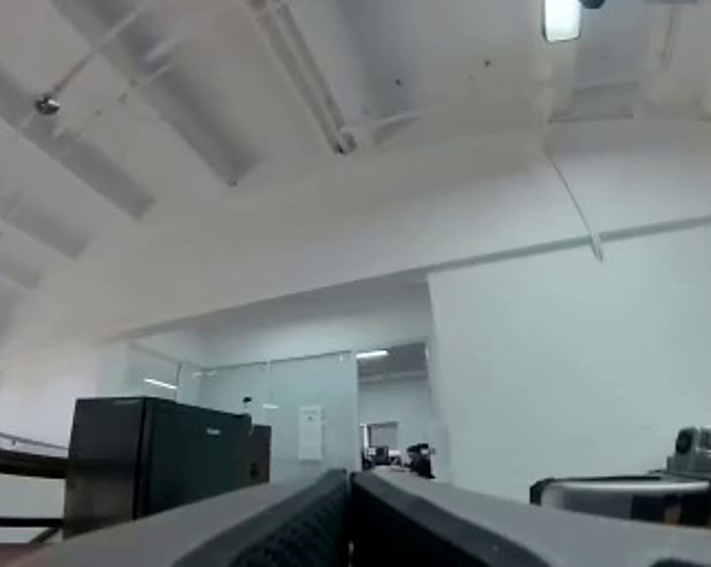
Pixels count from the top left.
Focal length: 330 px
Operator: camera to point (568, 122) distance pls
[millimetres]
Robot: 2220 millimetres
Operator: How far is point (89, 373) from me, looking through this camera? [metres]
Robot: 3.244 metres
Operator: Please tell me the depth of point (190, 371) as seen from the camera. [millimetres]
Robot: 4731 millimetres
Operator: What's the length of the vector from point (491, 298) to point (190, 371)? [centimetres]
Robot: 457.2 centimetres
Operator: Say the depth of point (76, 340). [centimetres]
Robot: 328.0 centimetres
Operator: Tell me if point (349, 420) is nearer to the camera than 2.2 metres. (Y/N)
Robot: N
